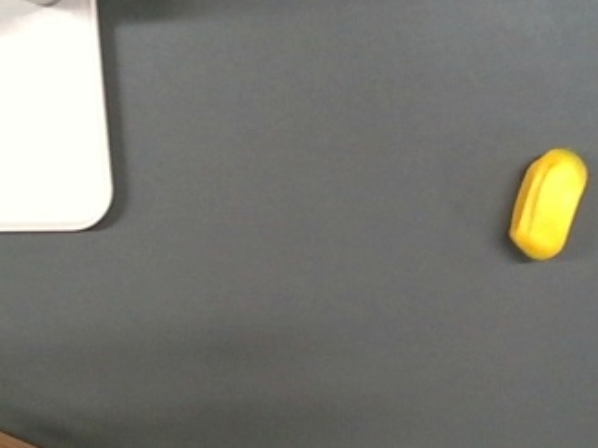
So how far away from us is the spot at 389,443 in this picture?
about 58.3 cm
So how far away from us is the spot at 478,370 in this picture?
about 56.3 cm
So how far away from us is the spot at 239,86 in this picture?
about 55.6 cm
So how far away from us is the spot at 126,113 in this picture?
about 57.1 cm
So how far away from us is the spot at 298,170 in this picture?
about 55.9 cm
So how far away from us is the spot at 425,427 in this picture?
about 57.6 cm
